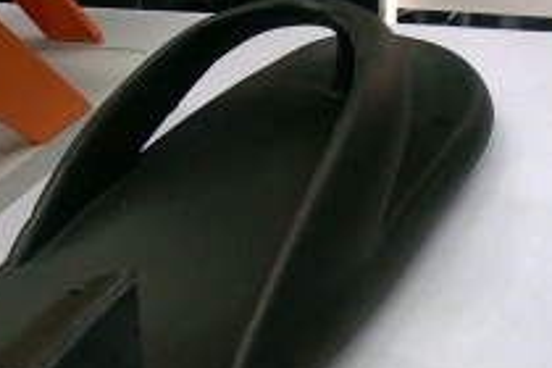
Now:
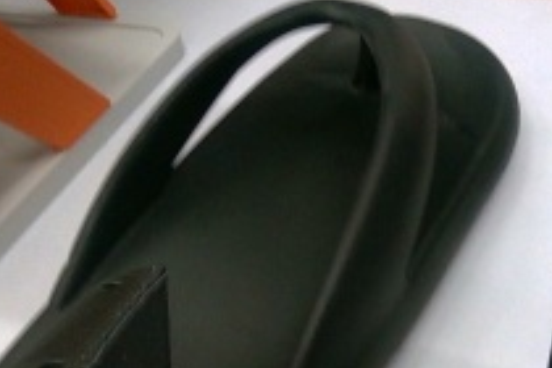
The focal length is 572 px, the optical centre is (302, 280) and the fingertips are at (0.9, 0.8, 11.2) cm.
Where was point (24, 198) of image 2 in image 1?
out of view
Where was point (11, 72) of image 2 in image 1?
out of view
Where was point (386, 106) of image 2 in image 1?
[359, 80]
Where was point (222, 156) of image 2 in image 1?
[193, 143]
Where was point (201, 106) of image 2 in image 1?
[177, 91]
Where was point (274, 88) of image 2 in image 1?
[252, 89]
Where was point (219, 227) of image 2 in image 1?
[187, 202]
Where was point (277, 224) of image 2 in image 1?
[247, 201]
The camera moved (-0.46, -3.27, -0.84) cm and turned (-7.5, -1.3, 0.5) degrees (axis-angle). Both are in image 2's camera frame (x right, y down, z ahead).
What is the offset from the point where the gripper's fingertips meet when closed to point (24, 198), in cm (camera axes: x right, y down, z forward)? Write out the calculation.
Match in image 1: out of view, so can't triangulate
Depth ≈ 22.6 cm
Right of the camera = (x − centre x) × depth ÷ focal length = (24 − 302) × 22.6 ÷ 572 = -11.0 cm
Down from the camera = (y − centre y) × depth ÷ focal length = (198 − 280) × 22.6 ÷ 572 = -3.2 cm
Offset = (right, down, depth) − fingertips = (-11.0, -3.2, 22.6) − (0.9, 0.8, 11.2) = (-11.9, -4.0, 11.4) cm
Between the fingers? no
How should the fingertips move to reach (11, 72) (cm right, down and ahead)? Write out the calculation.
Match in image 1: out of view, so can't triangulate
Depth ≈ 20.7 cm
Right of the camera = (x − centre x) × depth ÷ focal length = (11 − 302) × 20.7 ÷ 572 = -10.5 cm
Down from the camera = (y − centre y) × depth ÷ focal length = (72 − 280) × 20.7 ÷ 572 = -7.5 cm
Offset = (right, down, depth) − fingertips = (-10.5, -7.5, 20.7) − (0.9, 0.8, 11.2) = (-11.4, -8.3, 9.5) cm
Between the fingers? no
